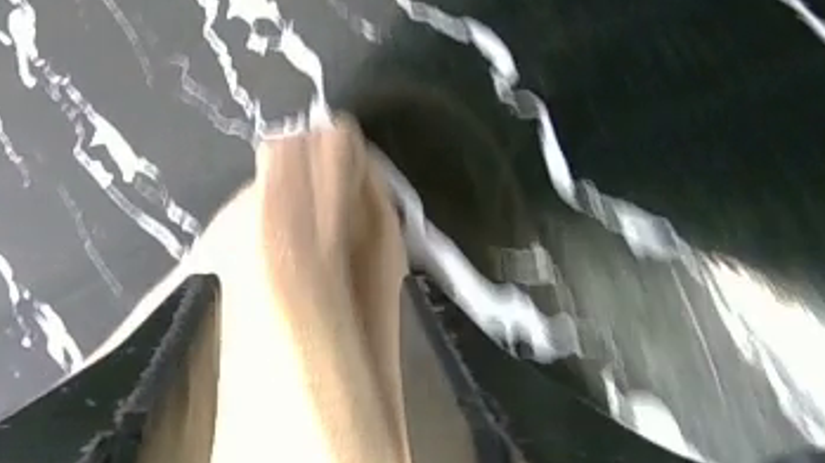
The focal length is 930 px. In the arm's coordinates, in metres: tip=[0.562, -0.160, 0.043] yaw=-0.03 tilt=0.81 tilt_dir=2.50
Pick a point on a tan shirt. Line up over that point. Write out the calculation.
Tan shirt: pixel (336, 265)
Where the gripper would land: (427, 225)
Error right in the picture ≈ -0.008 m
Error up in the picture ≈ -0.003 m
Picture right, in the arm's axes = (cos(yaw), sin(yaw)) = (cos(-0.03), sin(-0.03)) = (1.000, -0.030)
Picture up, in the arm's axes = (-sin(yaw), cos(yaw)) = (0.030, 1.000)
Move = error right × picture right + error up × picture up = -0.008 × (1.000, -0.030) + (-0.003) × (0.030, 1.000) = (-0.008, -0.003) m
New position = tip + move = (0.562, -0.160) + (-0.008, -0.003) = (0.554, -0.163) m
Length of the move = √((-0.008)² + (-0.003)²) = 0.009 m
Lined up before the move (within 0.02 m)? 0.009 < 0.02, so yes
